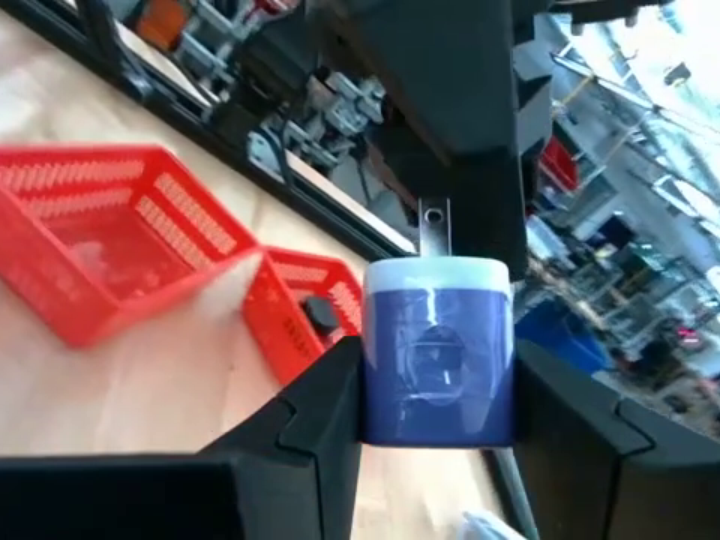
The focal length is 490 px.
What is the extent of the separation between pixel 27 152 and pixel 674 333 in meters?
5.559

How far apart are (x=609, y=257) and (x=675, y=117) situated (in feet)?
4.590

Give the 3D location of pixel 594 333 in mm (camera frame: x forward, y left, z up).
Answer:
(3162, -1567, -425)

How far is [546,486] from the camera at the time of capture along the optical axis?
7.8 cm

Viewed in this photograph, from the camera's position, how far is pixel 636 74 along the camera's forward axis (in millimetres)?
4150

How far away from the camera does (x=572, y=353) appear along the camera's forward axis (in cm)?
299.5

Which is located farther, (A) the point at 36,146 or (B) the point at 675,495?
(A) the point at 36,146

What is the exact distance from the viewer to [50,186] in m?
0.306

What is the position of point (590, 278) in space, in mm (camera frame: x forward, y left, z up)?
(4875, -2365, -85)

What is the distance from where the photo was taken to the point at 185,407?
299 mm

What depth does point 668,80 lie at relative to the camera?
402.4 cm

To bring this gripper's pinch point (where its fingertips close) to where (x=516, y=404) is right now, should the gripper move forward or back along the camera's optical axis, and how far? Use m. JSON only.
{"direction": "back", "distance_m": 0.019}

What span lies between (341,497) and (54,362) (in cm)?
24.5

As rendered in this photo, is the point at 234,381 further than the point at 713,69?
No

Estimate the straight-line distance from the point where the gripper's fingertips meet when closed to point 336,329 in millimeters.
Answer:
337

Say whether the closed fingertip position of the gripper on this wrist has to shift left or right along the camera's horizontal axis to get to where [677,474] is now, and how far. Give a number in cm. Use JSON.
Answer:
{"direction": "right", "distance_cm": 1.6}

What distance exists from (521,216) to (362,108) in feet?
6.825

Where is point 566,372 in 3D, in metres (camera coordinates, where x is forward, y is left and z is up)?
(0.082, -0.036, -0.018)

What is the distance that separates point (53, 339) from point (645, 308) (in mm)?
5426

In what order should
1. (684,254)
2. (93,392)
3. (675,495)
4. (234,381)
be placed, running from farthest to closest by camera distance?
(684,254) > (234,381) > (93,392) > (675,495)

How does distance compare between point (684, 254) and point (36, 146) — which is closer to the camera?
point (36, 146)

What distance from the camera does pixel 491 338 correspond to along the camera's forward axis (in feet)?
0.286

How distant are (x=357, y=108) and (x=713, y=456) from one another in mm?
2148

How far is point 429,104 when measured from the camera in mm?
89

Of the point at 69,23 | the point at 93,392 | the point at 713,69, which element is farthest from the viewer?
the point at 713,69

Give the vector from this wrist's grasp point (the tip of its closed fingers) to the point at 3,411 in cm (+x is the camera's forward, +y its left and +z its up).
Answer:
(12.1, 17.9, -4.6)

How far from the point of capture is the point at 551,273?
2.710 metres
